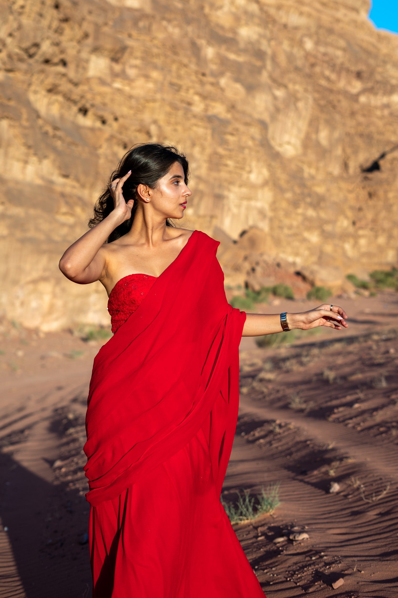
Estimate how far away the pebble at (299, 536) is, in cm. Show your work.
Edge pixels: (289, 537), (308, 536)
Real span ≈ 12.8 cm
Span in pixels = √((308 − 289)² + (537 − 536)²) = 19 px
Focal length ≈ 490 px
Depth = focal length × real span / span in pixels = 490 × 12.8 / 19 = 330.1 cm
